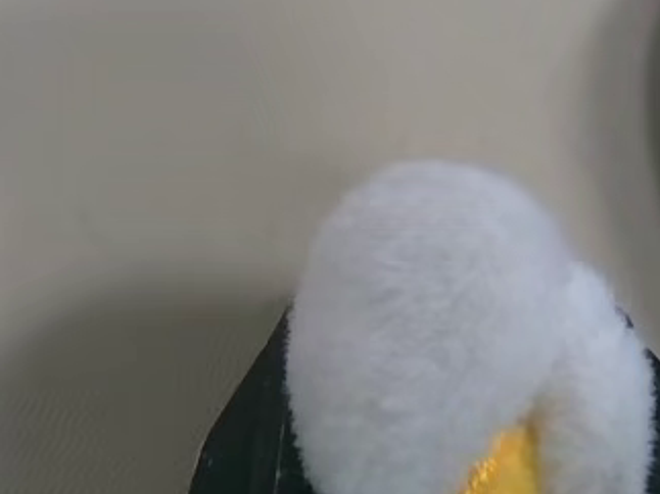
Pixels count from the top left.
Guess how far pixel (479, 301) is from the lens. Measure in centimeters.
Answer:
It's 6.5 centimeters away.
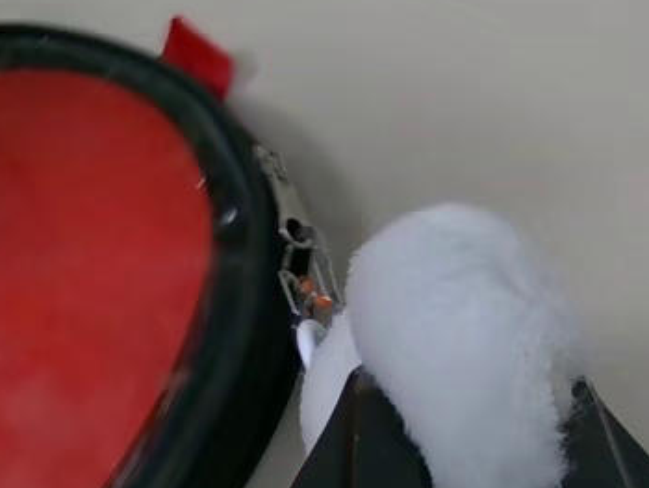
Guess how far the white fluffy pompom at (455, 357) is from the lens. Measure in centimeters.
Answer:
It's 6.7 centimeters away.
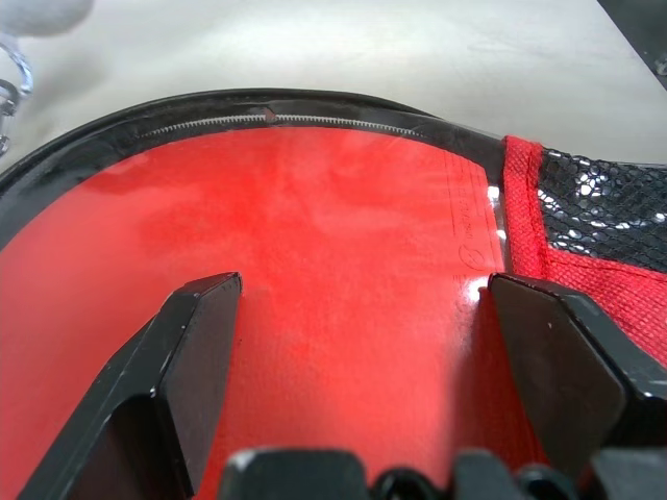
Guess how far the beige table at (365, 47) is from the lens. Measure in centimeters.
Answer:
It's 22.6 centimeters away.
